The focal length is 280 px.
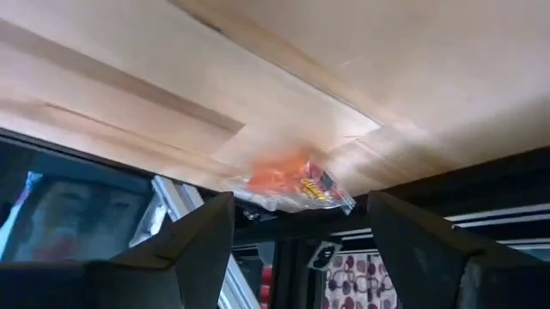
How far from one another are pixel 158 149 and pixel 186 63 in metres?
0.073

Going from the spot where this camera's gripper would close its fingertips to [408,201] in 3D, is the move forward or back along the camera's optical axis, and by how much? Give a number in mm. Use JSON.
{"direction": "forward", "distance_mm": 32}

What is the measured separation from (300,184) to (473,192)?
74mm

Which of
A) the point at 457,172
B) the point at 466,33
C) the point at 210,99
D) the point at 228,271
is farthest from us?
the point at 228,271

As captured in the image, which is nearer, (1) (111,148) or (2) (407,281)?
(2) (407,281)

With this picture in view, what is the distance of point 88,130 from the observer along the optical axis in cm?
13.2

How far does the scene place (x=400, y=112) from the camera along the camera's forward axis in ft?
0.300

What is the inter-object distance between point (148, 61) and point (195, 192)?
0.388 feet

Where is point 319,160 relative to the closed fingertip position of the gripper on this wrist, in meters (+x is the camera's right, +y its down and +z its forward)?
(0.007, -0.016, 0.021)

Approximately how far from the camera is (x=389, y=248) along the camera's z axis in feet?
0.295

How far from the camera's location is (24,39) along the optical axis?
0.081 metres

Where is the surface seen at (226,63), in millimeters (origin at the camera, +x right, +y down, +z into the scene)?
(-16, -27, 81)

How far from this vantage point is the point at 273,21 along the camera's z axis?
0.066m

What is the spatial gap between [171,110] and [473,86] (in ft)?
0.329

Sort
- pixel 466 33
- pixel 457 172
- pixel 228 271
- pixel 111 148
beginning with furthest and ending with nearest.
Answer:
pixel 228 271 → pixel 111 148 → pixel 457 172 → pixel 466 33

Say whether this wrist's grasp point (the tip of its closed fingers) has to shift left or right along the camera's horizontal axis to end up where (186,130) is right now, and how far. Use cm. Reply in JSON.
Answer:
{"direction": "left", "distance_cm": 5.1}

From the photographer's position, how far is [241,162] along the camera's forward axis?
0.473ft

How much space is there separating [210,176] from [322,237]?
0.086 meters

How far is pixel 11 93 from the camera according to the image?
0.110m

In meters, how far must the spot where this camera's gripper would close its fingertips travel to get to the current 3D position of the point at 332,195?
0.027

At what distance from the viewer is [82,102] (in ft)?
0.360

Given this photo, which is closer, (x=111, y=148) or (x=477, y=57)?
(x=477, y=57)

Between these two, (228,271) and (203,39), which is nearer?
(203,39)

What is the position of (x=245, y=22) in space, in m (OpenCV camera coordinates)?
(-0.009, -0.032, 0.067)

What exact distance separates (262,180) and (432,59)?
0.100 m

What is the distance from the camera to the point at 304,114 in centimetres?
9.9

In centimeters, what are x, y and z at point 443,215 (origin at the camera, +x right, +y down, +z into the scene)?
(7.5, 2.8, 12.8)
